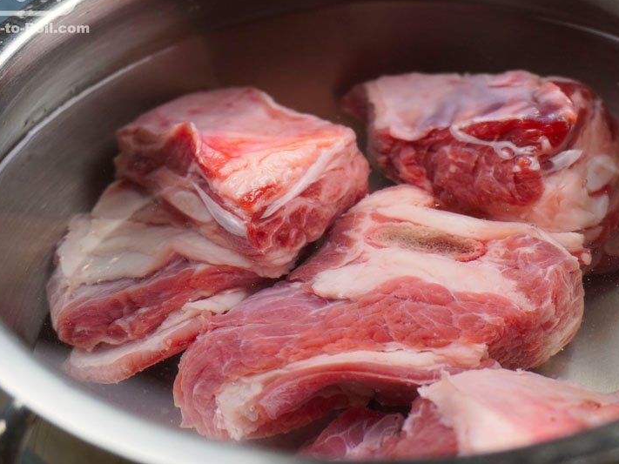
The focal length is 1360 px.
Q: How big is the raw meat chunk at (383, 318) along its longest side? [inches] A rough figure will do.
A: 4 in
